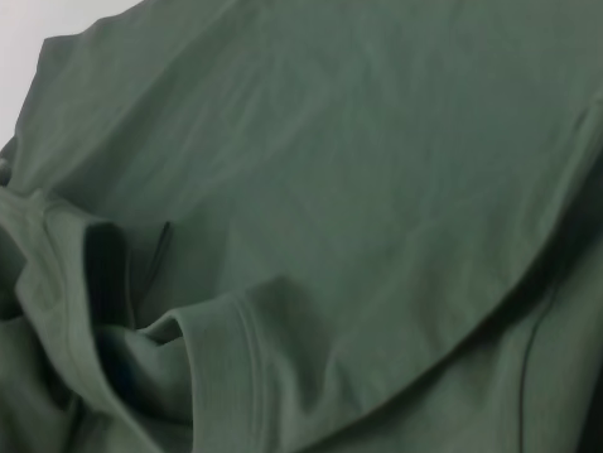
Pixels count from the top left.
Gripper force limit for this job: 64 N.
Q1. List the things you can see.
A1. A green garment and a pale surface

Q2. Let me know whether the point at pixel column 226, row 375 is farther from the camera than 70 cm.
A2. No.

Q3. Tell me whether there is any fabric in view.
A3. Yes, fabric fills most of the view.

Q4. What is the depth value of the surface at column 252, row 337?
A4. About 31.0 cm.

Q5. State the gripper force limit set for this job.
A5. 64 N

Q6. distance the shirt at pixel column 362, row 134 and the surface at column 529, row 268
A6. About 12.6 cm.

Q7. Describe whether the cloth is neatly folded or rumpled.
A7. The cloth is rumpled, with loose folds and creases.

